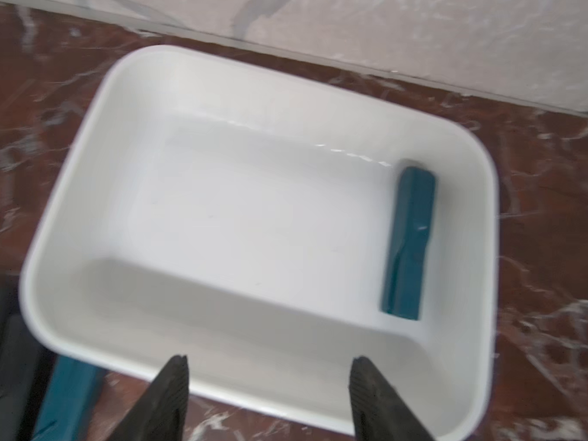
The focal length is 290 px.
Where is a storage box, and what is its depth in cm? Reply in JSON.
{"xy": [241, 210], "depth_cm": 30.5}
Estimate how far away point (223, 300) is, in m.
0.283
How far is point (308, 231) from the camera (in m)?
0.303
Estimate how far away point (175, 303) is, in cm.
27.9
